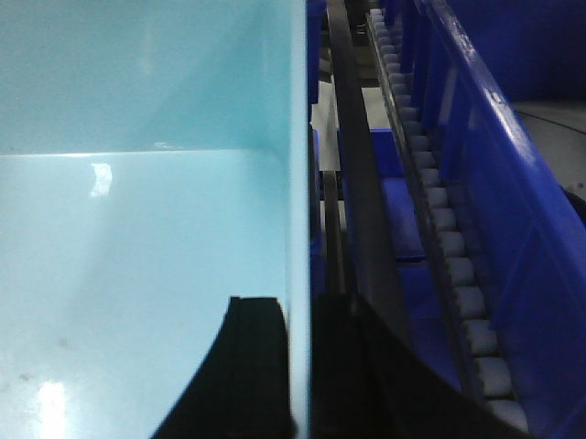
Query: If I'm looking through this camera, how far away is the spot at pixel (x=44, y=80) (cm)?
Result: Around 20.3 centimetres
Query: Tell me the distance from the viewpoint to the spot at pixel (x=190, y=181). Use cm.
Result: Around 21.8 centimetres
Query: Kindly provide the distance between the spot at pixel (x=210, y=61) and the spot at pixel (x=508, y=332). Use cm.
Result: Around 31.2 centimetres
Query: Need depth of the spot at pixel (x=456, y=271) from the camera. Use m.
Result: Around 0.450 metres
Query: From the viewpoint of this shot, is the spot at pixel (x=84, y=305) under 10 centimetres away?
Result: No
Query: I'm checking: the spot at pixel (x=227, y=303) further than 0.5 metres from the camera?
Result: No
